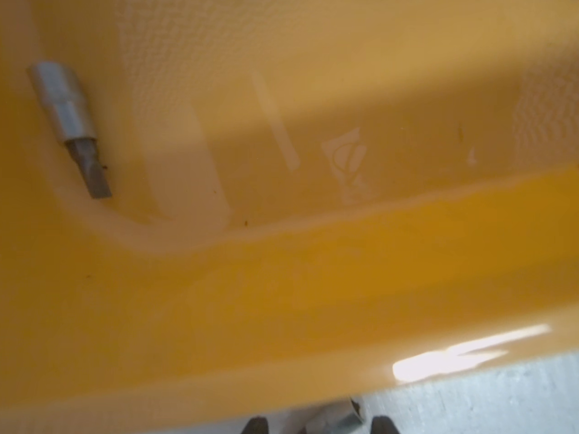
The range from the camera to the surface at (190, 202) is 9.6 centimeters.
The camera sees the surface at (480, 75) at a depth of 9.2 centimeters.
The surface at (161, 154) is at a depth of 9.6 centimeters.
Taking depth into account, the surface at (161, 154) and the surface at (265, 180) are 3.3 centimeters apart.
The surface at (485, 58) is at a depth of 9.2 centimeters.
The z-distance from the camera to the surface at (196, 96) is 9.5 centimeters.
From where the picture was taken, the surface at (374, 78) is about 9.3 centimeters away.
